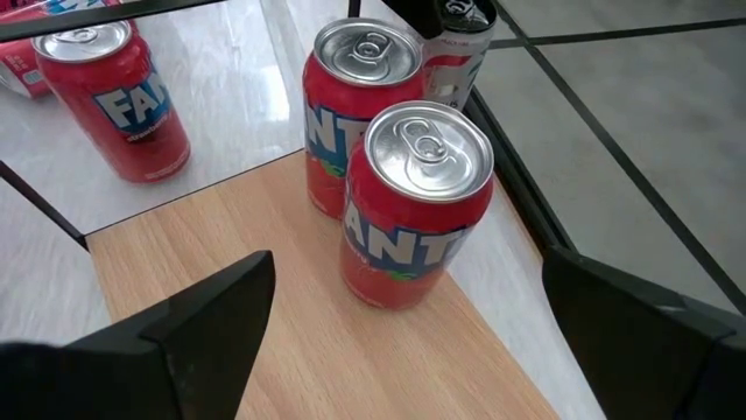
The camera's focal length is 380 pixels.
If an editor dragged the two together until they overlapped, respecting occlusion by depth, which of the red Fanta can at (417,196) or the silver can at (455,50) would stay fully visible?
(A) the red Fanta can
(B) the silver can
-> A
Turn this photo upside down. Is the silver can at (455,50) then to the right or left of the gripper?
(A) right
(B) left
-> B
